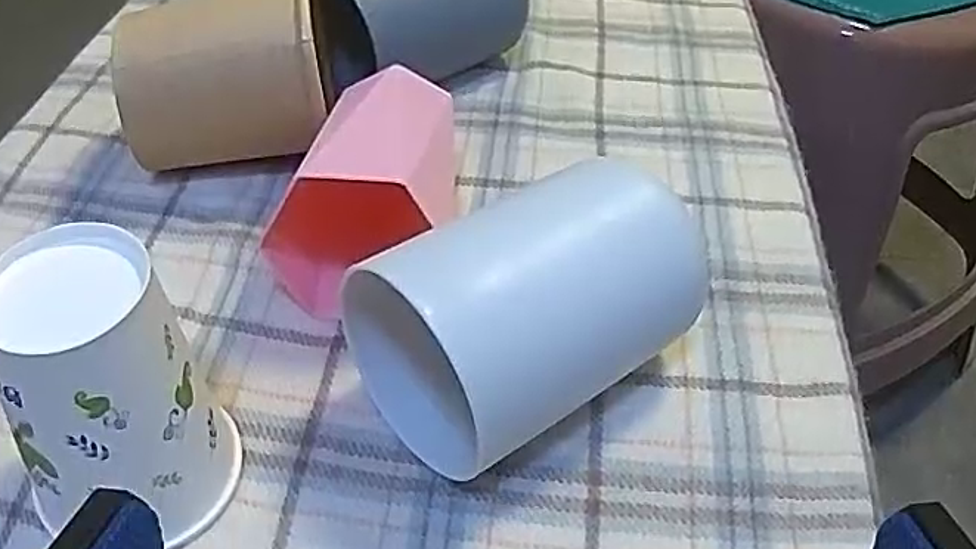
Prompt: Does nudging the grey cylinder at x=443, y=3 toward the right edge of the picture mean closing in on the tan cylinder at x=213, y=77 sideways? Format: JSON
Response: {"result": "no"}

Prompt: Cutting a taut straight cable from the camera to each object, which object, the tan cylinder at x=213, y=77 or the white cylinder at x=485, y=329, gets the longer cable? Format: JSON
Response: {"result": "the tan cylinder"}

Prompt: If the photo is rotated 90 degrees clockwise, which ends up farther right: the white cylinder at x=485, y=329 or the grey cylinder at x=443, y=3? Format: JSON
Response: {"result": "the grey cylinder"}

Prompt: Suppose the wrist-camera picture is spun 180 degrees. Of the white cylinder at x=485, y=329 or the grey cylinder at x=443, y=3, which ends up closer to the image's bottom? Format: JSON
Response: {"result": "the grey cylinder"}

